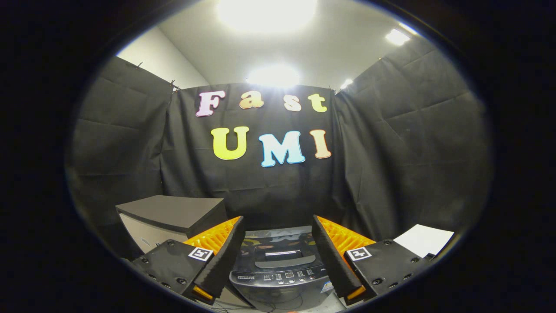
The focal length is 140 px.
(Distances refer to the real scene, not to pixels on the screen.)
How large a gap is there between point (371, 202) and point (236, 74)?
132.20 inches

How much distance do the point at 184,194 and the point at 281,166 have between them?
85.1 cm

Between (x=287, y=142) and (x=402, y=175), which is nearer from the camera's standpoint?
(x=402, y=175)

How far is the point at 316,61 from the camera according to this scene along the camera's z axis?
2038mm

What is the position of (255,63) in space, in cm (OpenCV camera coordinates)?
(-51.2, -221.4, 208.7)

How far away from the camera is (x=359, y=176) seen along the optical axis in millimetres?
1027

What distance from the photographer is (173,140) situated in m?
0.931

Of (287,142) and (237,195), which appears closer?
(237,195)

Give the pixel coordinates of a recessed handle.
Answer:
[284, 262]

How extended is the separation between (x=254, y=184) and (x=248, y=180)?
2.31 inches

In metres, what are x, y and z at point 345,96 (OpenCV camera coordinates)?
(0.699, -0.827, 1.285)

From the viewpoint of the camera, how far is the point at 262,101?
124.3cm

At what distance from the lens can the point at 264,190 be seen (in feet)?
3.526

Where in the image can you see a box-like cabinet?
[173, 215]

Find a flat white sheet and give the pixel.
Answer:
(423, 239)

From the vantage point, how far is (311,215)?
1.106m

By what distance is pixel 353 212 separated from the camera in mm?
1064

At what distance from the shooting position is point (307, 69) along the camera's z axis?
2313 mm

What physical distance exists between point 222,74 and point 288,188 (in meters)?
2.999

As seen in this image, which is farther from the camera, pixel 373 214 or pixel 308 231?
pixel 373 214
